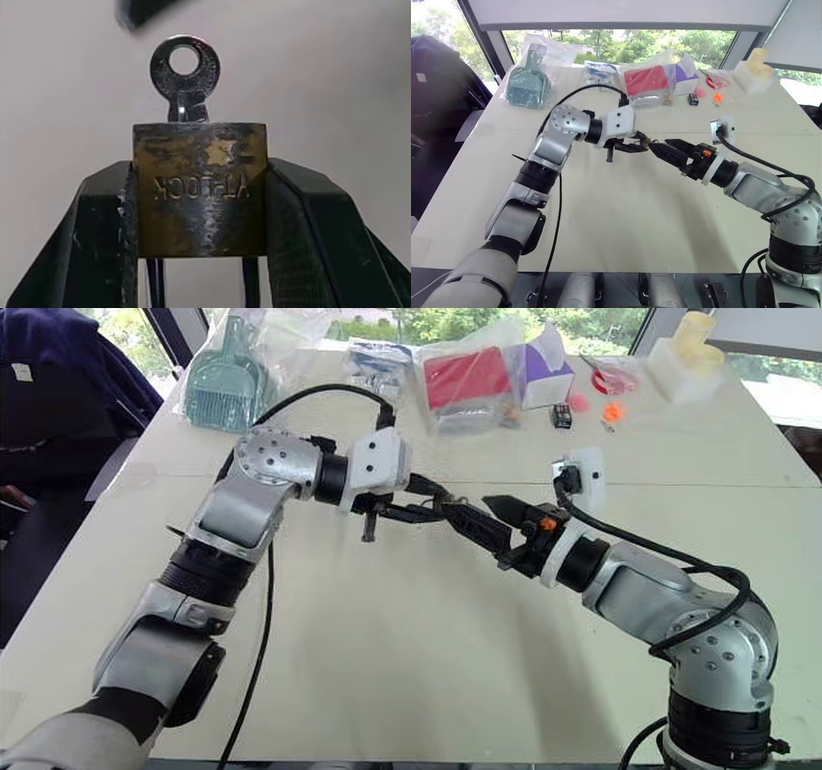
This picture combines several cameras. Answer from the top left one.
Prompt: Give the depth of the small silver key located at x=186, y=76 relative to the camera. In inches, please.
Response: It's 4.2 in away.

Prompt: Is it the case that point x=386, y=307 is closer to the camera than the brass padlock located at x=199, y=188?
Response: yes

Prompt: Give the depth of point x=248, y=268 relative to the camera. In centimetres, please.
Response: It's about 10.2 cm away.

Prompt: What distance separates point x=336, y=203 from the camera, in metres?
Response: Approximately 0.077 m.

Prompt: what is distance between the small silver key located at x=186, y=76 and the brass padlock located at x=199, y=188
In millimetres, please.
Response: Roughly 23 mm.

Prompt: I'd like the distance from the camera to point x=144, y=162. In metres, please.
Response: The camera is 0.098 m from point x=144, y=162.

